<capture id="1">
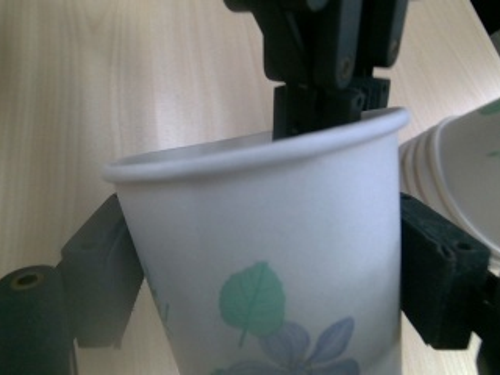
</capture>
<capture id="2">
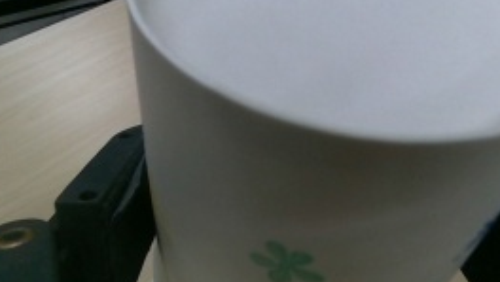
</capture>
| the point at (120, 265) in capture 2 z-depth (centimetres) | 7 |
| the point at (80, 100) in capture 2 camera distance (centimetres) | 33 |
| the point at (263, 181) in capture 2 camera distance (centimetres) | 5 |
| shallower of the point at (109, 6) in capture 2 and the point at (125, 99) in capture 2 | point at (125, 99) in capture 2 |
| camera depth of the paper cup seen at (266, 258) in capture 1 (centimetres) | 6 |
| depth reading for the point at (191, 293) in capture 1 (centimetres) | 7 |
